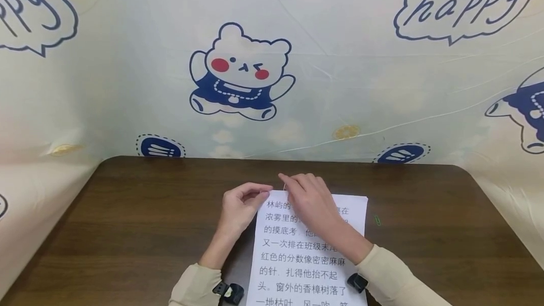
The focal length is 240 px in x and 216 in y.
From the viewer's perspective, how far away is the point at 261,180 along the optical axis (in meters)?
0.584

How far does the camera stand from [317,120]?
0.521 metres

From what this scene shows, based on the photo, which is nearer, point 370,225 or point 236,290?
point 236,290

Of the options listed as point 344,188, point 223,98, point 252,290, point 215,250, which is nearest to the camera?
point 215,250

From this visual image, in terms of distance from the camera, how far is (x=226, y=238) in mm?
385

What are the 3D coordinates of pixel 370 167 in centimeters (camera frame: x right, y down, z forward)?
(28.4, 4.8, 67.3)

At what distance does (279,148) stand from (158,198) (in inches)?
12.47

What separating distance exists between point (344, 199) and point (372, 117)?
20.9 cm

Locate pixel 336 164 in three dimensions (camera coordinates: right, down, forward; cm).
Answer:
(18.6, 3.8, 67.3)

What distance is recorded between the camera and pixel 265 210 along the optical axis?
1.532ft

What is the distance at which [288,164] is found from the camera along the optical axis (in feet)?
2.180

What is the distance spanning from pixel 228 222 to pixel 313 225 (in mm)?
143

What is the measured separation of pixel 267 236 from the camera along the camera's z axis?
456mm

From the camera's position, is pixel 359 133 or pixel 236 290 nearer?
pixel 236 290

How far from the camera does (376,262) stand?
0.347 metres

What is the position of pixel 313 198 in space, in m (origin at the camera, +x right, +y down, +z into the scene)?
(0.072, 0.088, 0.406)

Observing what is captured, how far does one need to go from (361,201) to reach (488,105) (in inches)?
14.64

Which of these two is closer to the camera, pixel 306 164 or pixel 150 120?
pixel 150 120

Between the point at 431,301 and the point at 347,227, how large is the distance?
0.149 m

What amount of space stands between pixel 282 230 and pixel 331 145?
26.8cm

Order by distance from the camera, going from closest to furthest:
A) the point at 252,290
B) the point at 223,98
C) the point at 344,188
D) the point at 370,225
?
the point at 252,290
the point at 223,98
the point at 370,225
the point at 344,188

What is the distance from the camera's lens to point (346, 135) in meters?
0.560

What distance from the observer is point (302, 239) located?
1.491ft
